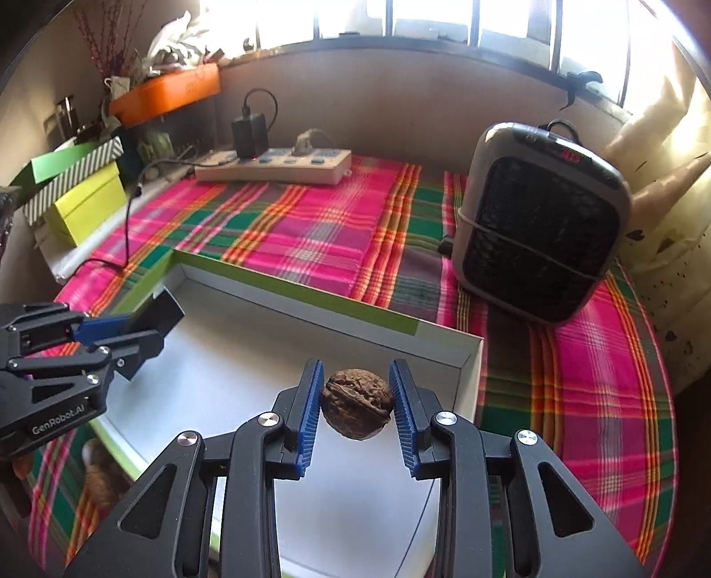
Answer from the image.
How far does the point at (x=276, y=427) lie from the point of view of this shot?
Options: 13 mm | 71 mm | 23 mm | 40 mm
71 mm
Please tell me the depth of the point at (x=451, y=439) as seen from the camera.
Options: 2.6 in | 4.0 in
2.6 in
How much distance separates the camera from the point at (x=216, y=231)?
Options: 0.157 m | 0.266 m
0.266 m
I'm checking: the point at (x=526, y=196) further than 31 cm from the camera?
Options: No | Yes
No
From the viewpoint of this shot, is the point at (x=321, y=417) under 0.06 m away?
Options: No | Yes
No
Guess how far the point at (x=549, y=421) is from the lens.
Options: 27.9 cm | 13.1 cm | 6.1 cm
13.1 cm
